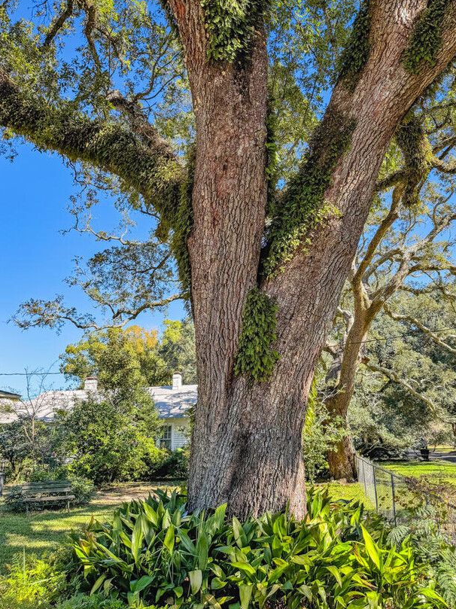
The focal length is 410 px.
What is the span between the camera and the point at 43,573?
3.12m

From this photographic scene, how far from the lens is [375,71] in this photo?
4083 millimetres

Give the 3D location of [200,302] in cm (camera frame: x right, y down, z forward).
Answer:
(-29, -2, 426)

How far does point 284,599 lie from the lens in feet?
10.6

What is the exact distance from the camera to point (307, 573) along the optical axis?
3082 mm

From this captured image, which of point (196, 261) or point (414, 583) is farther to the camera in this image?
point (196, 261)

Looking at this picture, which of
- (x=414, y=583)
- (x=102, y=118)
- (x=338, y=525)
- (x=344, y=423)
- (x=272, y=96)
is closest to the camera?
(x=414, y=583)

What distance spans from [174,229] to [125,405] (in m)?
9.55

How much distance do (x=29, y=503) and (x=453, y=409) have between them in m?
20.5

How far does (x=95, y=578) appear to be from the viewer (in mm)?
3215

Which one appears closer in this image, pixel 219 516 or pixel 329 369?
pixel 219 516

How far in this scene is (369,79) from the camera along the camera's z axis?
4.11 metres

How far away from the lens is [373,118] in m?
4.08

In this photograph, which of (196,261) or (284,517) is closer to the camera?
(284,517)

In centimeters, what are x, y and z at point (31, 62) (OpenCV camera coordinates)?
(-308, -379, 639)

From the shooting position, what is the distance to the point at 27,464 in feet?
44.1

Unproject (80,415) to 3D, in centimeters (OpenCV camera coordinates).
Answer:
(-435, 327, 1205)

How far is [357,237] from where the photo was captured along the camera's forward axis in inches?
164

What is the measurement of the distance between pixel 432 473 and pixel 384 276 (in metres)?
6.41

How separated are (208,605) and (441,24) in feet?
17.6

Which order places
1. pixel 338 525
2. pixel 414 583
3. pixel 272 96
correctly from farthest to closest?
pixel 272 96 > pixel 338 525 > pixel 414 583

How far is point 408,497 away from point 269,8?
6227mm

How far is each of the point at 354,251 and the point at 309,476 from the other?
8.06 meters
